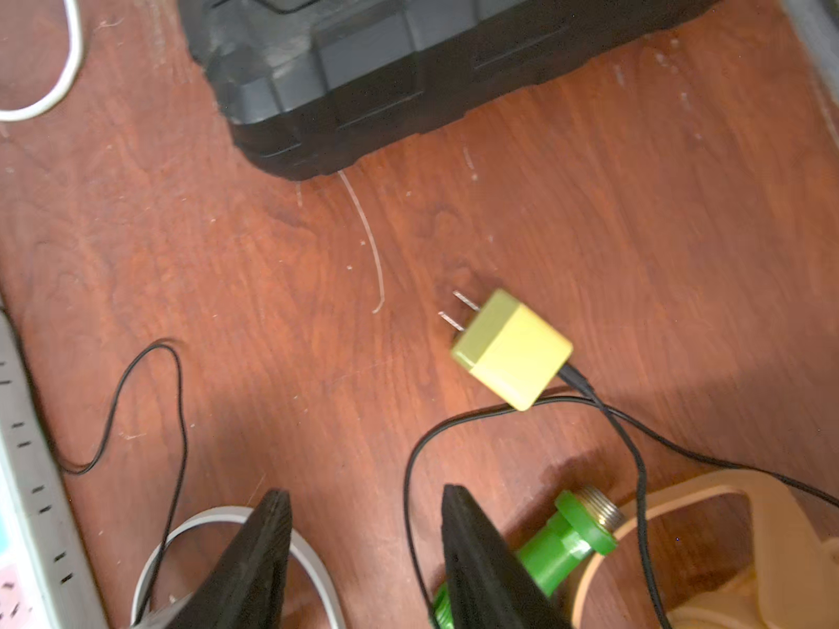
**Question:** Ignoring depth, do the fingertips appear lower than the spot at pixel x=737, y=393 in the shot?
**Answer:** yes

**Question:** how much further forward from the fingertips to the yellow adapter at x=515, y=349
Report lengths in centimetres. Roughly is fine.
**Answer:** 8 centimetres

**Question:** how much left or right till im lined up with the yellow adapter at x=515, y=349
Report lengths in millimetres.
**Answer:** 64 millimetres right

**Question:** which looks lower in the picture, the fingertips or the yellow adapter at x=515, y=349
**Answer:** the fingertips

